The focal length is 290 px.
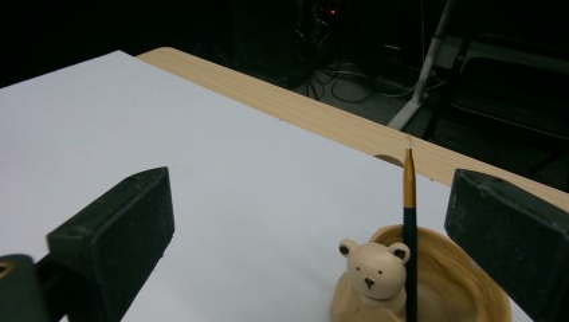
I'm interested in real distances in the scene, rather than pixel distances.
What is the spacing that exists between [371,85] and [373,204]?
1701 mm

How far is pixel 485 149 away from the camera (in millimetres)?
1395

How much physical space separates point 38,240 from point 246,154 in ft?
0.702

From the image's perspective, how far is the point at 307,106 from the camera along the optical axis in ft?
1.540

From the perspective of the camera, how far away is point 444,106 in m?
0.949

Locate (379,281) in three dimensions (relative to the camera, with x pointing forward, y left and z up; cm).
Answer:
(13.6, -4.5, -5.6)

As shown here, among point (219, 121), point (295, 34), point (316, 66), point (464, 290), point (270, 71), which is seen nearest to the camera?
point (464, 290)

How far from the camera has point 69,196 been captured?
0.300 metres

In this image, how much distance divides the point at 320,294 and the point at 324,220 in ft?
0.235

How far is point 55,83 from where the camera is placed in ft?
1.554

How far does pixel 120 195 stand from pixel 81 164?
13.07 inches

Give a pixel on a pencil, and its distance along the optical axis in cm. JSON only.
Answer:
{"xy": [409, 227], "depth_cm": 16.5}

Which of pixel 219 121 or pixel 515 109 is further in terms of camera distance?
pixel 515 109

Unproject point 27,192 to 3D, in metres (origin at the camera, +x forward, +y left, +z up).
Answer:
(0.304, 0.269, -0.033)

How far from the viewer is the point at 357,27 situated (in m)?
1.934

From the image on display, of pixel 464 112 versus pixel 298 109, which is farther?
pixel 464 112

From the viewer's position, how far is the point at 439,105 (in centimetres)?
98.9

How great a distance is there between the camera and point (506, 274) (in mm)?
71

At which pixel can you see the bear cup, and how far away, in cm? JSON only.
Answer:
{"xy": [395, 282], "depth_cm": 13.6}
